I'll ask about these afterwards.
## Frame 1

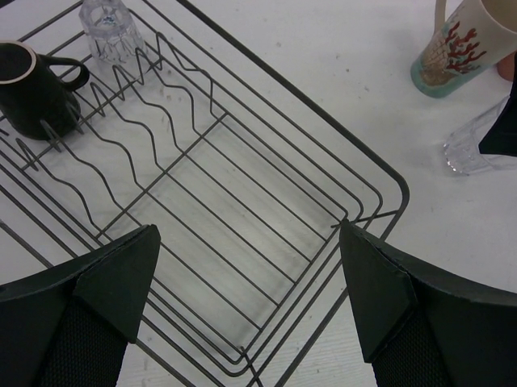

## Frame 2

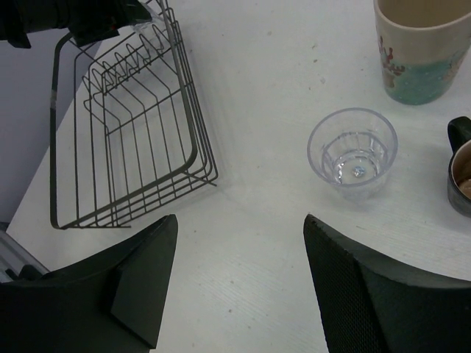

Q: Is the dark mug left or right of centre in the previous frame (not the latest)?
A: Left
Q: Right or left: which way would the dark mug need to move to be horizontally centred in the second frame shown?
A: Left
